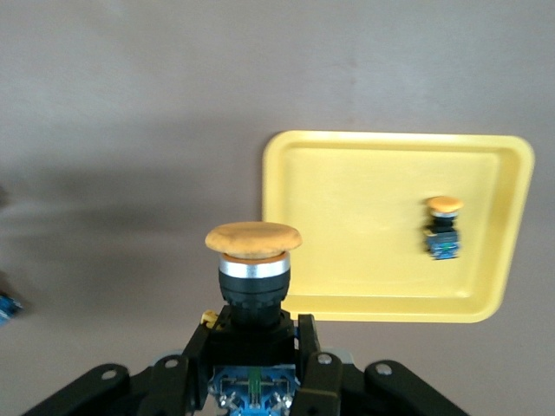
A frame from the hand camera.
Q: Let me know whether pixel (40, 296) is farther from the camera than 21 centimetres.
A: yep
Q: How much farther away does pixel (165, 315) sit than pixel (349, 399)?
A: about 40.4 centimetres
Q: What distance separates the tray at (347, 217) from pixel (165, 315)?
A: about 31.0 centimetres
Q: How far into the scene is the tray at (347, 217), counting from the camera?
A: about 46.2 centimetres
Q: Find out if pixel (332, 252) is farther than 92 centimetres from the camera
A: nope
